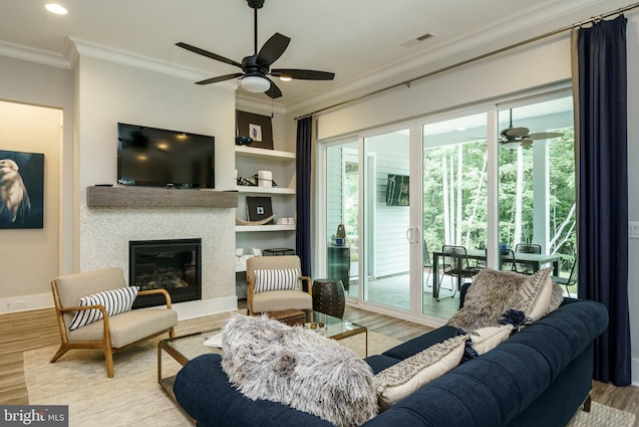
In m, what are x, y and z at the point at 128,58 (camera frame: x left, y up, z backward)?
(2.13, 1.73, -4.21)

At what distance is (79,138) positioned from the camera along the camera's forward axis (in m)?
4.00

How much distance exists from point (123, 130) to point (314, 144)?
99.5 inches

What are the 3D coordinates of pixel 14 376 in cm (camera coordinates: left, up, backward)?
(235, -126, -291)

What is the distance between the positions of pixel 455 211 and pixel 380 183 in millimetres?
1114

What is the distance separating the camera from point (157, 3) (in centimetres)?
320

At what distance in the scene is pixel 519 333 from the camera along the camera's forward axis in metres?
1.76

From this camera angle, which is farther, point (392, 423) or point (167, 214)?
point (167, 214)

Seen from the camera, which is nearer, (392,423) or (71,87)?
(392,423)

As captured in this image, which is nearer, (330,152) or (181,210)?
(181,210)

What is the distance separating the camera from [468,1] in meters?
3.14

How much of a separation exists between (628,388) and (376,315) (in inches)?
97.7

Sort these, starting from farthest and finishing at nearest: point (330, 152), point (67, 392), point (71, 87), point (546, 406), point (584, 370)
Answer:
point (330, 152), point (71, 87), point (67, 392), point (584, 370), point (546, 406)

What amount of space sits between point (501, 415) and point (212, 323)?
12.4ft

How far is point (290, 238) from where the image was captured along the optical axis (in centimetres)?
619

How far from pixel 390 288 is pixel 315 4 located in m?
3.31

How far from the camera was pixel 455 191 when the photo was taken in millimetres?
4092

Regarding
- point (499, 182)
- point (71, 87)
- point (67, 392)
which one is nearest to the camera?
point (67, 392)

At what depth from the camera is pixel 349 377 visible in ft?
3.56

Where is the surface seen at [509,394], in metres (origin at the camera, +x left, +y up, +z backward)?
(-0.62, -0.59, -1.22)

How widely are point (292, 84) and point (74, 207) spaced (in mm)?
3070

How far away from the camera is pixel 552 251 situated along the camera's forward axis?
3.43 metres

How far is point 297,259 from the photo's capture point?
14.7ft
